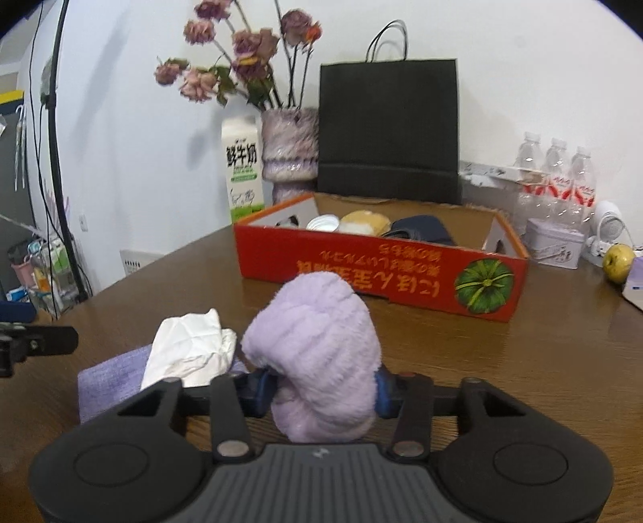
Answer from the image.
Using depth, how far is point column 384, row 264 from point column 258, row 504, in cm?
26.6 cm
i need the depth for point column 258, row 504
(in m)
0.040 m
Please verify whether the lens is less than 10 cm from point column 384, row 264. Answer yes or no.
no
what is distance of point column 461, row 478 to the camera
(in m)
0.044 m
